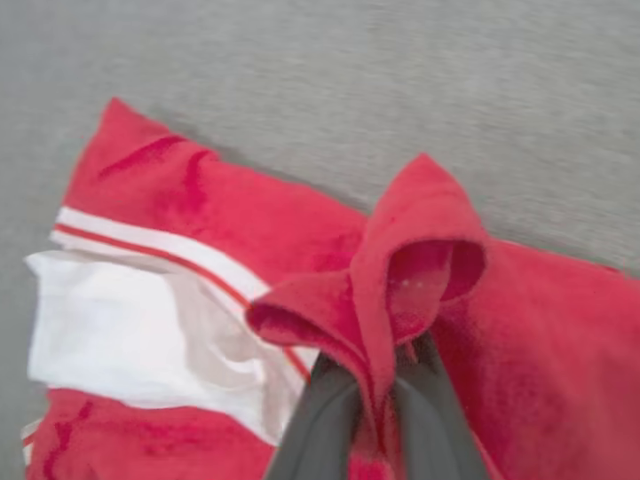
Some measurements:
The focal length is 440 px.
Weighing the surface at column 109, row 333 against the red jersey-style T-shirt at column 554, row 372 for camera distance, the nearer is the red jersey-style T-shirt at column 554, row 372.
